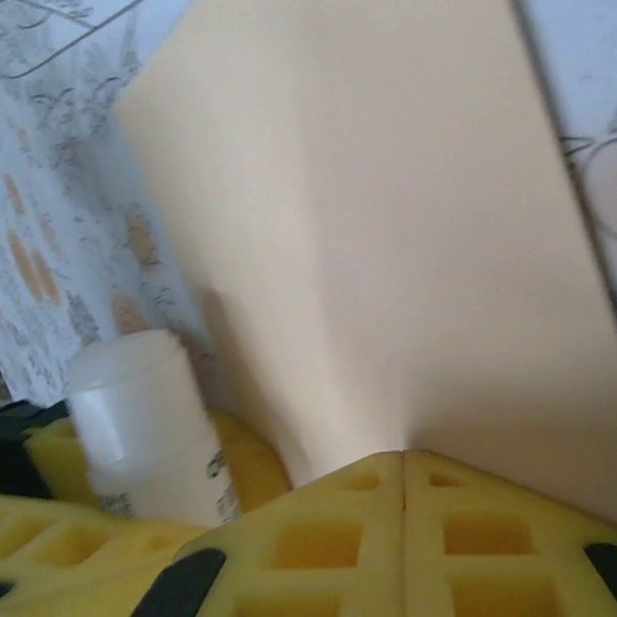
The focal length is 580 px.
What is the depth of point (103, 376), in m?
0.108
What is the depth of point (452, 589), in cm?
5.7
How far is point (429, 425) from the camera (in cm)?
8.8
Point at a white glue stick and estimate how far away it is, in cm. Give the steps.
Position in the image: (145, 429)
Endpoints: (114, 340), (174, 520)
Apparent span = sqrt((174 - 114)^2 + (520 - 340)^2) = 190 px
Actual span: about 3.6 cm
Depth = focal length * actual span / apparent span = 580 * 3.6 / 190 = 11.0 cm
